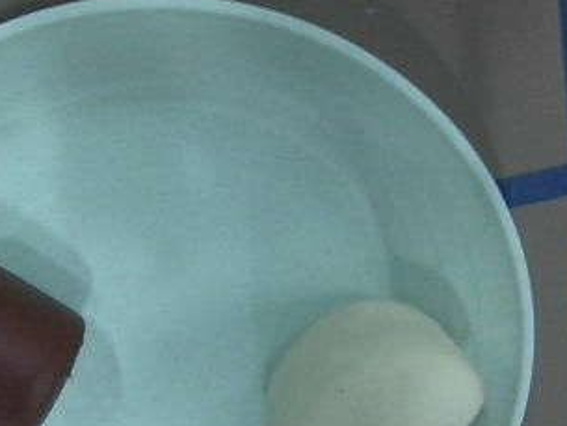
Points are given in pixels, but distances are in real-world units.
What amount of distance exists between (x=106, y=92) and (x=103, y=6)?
1.20 inches

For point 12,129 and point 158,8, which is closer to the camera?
point 158,8

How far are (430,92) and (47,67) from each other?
0.103 meters

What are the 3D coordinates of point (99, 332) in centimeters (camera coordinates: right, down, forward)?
(-5.3, 3.4, 24.3)

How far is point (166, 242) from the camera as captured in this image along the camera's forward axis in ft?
0.781

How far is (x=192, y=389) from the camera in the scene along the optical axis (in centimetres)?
25.2

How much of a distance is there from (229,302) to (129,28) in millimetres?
84

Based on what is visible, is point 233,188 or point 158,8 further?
point 233,188

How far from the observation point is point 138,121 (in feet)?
0.746

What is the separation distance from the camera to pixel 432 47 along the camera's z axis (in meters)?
0.236

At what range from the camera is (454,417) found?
0.224 meters

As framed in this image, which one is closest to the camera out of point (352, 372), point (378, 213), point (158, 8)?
point (158, 8)

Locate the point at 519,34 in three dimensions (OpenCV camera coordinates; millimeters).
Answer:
(64, -49, 238)

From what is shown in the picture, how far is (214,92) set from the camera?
0.226 meters

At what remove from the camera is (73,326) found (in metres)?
0.223

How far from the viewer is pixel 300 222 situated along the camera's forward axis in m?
0.241

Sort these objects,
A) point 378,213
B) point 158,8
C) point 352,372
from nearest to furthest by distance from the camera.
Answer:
point 158,8 < point 352,372 < point 378,213

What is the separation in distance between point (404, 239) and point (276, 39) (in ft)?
0.231

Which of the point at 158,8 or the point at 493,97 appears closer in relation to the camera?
the point at 158,8

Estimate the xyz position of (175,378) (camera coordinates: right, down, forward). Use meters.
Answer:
(-0.032, 0.048, 0.250)

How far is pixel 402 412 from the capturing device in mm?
220

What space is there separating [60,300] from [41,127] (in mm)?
50

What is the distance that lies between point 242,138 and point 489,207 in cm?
6.7
